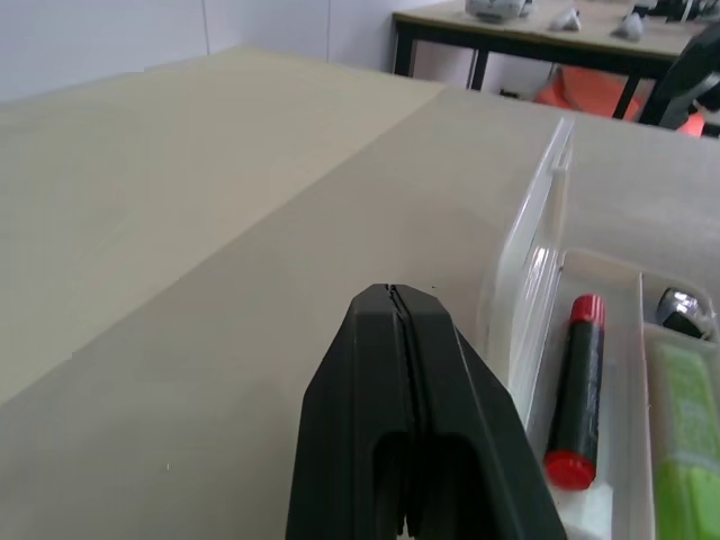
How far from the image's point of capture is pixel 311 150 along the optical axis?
429 millimetres

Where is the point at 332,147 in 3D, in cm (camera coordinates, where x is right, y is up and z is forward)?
(-2.7, 12.2, 43.5)

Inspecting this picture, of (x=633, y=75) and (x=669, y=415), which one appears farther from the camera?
(x=633, y=75)

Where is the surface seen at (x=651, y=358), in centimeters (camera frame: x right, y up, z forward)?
(14.2, -4.2, 21.4)

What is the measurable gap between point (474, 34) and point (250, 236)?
97.6 centimetres

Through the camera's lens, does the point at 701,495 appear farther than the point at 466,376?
Yes

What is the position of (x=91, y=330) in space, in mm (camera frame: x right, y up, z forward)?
(-135, -29, 221)

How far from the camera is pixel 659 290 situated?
0.879 ft

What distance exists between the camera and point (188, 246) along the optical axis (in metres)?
0.284

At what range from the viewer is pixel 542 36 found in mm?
971

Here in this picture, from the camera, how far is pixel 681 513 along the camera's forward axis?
0.154 metres

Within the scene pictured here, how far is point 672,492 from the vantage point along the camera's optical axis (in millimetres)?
161

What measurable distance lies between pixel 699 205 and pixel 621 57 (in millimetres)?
706

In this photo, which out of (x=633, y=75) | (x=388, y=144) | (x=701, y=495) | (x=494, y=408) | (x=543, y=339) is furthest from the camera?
(x=633, y=75)

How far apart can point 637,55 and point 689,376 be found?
0.963 metres

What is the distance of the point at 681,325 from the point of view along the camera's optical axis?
0.233 m

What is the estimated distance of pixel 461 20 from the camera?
1066mm

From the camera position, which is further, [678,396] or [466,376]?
[678,396]

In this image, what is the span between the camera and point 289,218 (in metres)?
0.322

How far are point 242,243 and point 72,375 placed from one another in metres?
0.125

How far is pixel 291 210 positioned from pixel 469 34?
93.3 centimetres

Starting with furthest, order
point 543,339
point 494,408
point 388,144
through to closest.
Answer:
point 388,144
point 543,339
point 494,408

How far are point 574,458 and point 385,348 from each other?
13.2 cm
